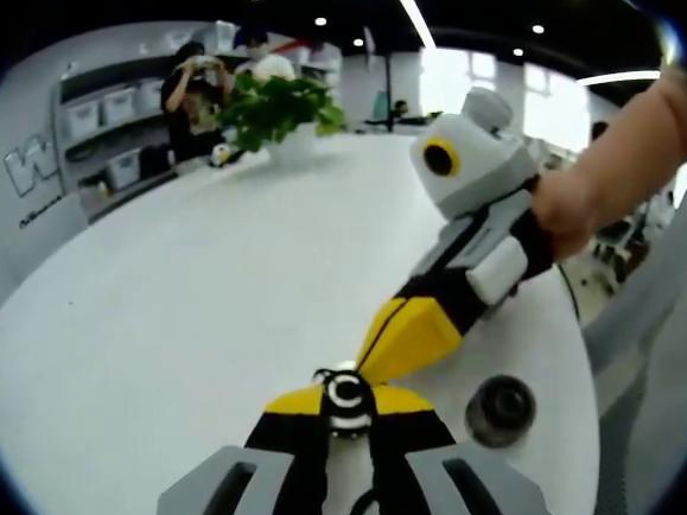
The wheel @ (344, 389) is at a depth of 117 millimetres.
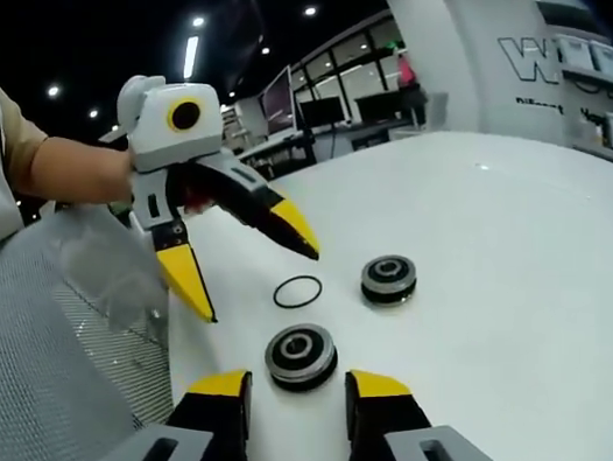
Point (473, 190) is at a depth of 305 millimetres.
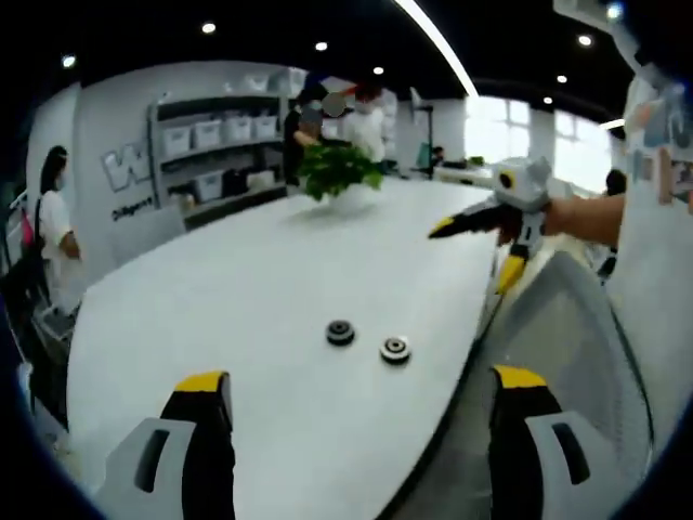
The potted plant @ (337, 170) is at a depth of 835 millimetres.
